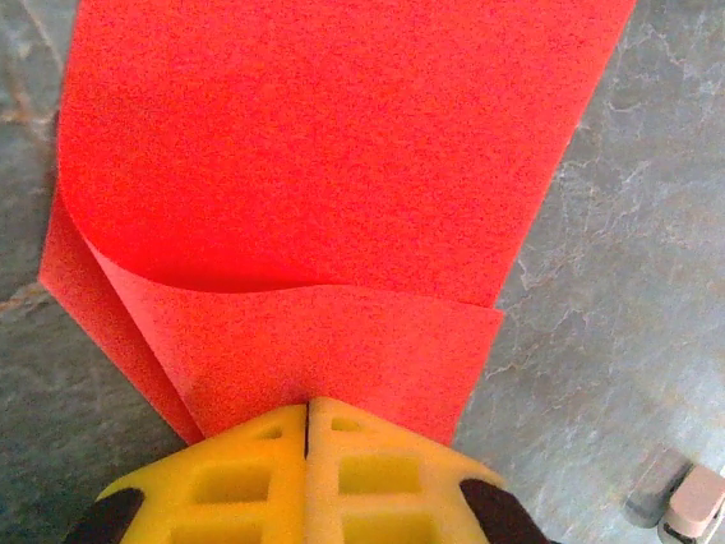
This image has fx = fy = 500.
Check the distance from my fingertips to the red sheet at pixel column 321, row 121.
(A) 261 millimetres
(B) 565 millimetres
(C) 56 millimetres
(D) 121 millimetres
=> C
